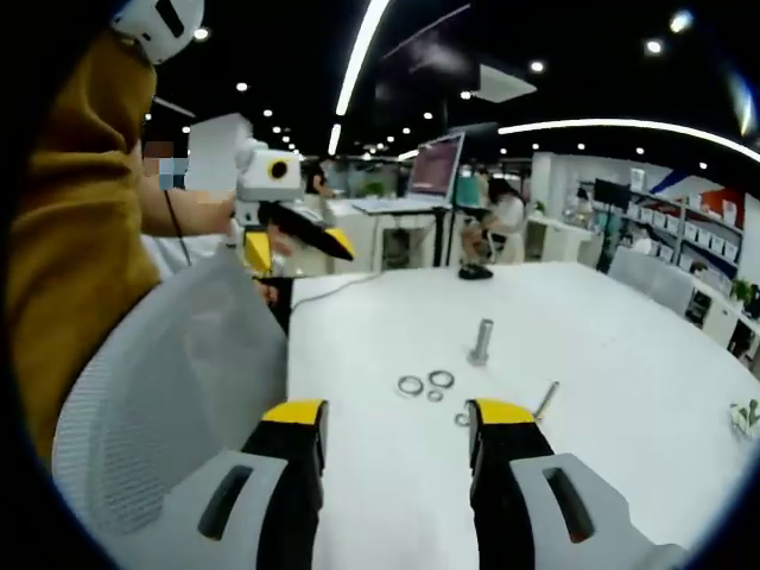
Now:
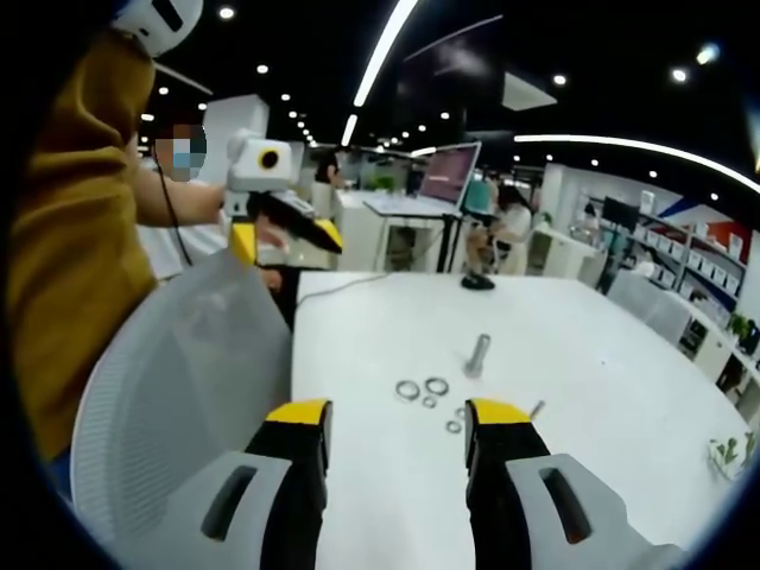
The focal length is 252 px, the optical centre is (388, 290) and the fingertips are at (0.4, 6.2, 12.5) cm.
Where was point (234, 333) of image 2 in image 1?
[228, 337]
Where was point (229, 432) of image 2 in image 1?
[227, 434]
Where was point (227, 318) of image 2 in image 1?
[221, 323]
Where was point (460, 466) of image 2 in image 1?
[465, 464]
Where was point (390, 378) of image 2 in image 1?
[391, 374]
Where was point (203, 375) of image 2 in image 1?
[199, 378]
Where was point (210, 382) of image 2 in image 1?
[206, 385]
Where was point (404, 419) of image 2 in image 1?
[408, 414]
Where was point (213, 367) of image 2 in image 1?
[208, 370]
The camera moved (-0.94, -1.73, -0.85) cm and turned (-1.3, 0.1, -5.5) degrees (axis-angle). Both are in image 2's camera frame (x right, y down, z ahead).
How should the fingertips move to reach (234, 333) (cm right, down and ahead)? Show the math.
Same point in image 1: (228, 337)
Lens distortion: too large to triangulate
Estimated depth ≈ 27.2 cm
Right of the camera ≈ -19.4 cm
Down from the camera ≈ 5.4 cm
Offset = (right, down, depth) - fingertips = (-19.4, 5.4, 27.2) - (0.4, 6.2, 12.5) = (-19.8, -0.8, 14.7) cm
Between the fingers? no
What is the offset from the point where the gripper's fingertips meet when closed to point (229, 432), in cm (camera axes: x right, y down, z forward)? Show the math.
Same point in image 1: (227, 434)
Lens distortion: too large to triangulate
Estimated depth ≈ 19.2 cm
Right of the camera ≈ -16.5 cm
Down from the camera ≈ 14.8 cm
Offset = (right, down, depth) - fingertips = (-16.5, 14.8, 19.2) - (0.4, 6.2, 12.5) = (-16.9, 8.6, 6.7) cm
Between the fingers? no
